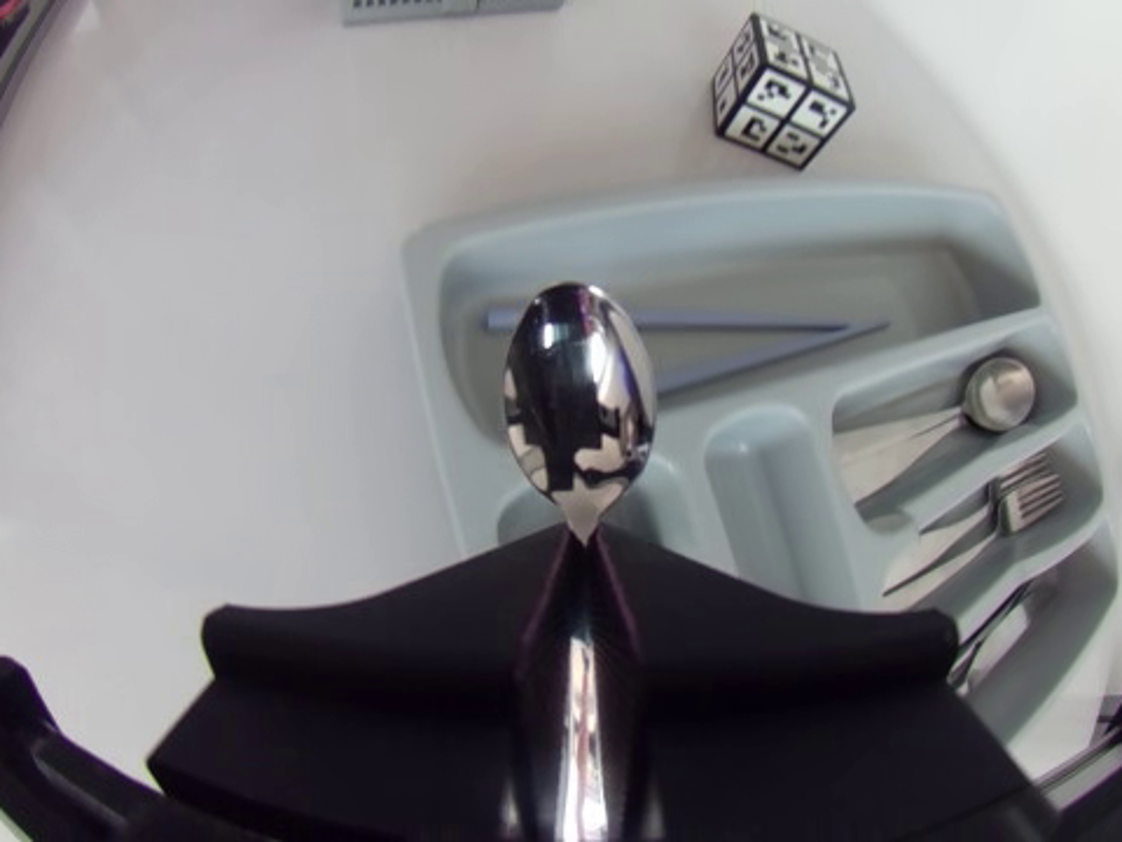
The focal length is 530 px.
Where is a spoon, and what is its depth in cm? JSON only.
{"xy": [580, 389], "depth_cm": 9.4}
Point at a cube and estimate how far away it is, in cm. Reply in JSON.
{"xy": [784, 101], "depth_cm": 23.9}
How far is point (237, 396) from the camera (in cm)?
16.7
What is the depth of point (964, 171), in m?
0.37
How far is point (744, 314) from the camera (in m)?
0.23
